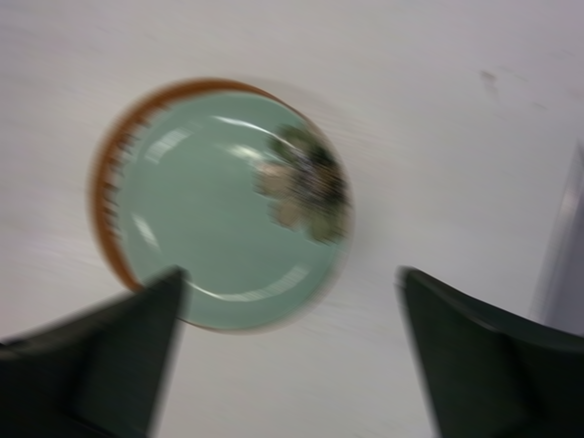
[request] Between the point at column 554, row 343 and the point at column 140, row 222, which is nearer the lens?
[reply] the point at column 554, row 343
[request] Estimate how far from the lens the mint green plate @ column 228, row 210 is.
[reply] 30.3 centimetres
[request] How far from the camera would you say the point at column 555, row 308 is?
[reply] 34.8 centimetres
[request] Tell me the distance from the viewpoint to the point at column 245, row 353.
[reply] 35.3 centimetres
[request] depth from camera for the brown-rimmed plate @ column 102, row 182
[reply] 29.1 centimetres
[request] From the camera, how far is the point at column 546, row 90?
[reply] 32.4 centimetres
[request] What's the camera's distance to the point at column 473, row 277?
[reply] 34.5 centimetres
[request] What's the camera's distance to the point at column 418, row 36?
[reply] 31.8 centimetres
